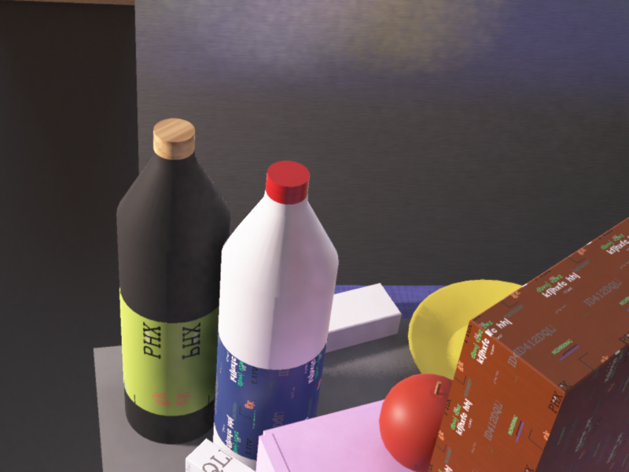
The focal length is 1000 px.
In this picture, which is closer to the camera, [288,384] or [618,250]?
[618,250]

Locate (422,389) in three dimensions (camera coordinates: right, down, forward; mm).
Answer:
(69, 98, 642)

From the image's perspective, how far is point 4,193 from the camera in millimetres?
2353

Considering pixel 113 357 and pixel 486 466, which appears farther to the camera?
pixel 113 357

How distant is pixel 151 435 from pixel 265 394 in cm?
15.8

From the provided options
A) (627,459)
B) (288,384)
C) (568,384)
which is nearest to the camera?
(568,384)

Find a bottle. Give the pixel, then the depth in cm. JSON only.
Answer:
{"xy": [273, 315], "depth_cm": 73.5}

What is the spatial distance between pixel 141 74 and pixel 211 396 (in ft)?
1.48

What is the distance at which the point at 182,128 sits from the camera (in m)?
0.73

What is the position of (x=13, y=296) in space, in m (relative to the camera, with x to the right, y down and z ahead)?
(-0.630, 0.128, 2.103)

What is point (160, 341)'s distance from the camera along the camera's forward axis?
0.81 m

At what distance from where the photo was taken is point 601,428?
1.760 feet

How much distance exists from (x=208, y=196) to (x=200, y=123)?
1.588ft

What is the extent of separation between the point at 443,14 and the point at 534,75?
0.15 metres

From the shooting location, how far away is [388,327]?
3.338 feet

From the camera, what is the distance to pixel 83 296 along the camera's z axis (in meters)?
2.12

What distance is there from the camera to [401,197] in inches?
52.51

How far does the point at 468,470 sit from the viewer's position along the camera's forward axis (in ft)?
1.75
